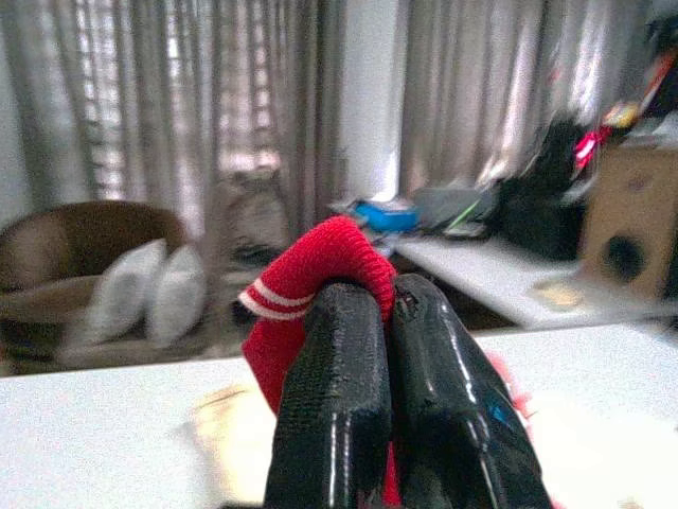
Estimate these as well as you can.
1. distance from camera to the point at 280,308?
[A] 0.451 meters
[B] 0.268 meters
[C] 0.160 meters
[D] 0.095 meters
[D]
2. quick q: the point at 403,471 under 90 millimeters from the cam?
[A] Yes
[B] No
[A]
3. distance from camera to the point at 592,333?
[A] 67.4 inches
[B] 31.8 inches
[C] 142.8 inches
[B]
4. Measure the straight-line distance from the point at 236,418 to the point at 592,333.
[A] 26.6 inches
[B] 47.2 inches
[A]
